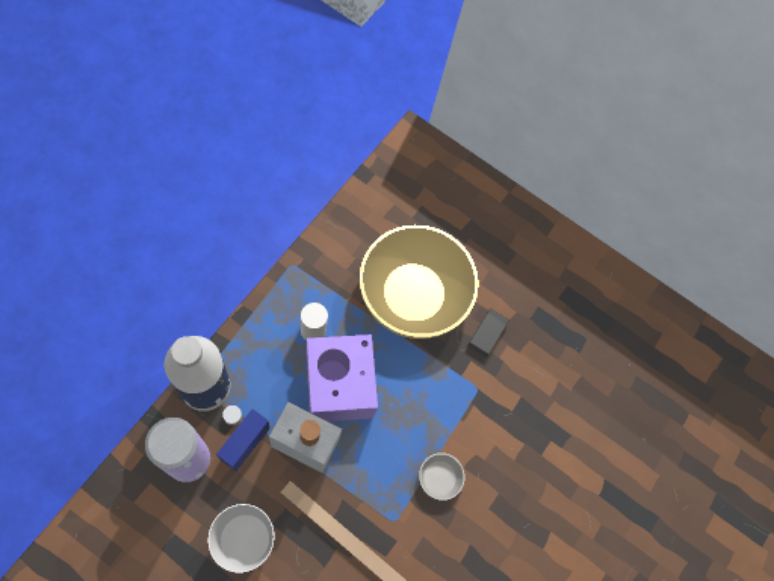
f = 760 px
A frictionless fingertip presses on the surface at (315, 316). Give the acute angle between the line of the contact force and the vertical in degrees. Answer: 1
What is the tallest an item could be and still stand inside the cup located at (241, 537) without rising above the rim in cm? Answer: 6
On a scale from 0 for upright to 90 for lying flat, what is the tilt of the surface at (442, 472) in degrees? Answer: 89
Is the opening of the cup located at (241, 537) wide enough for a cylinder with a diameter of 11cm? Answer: No.
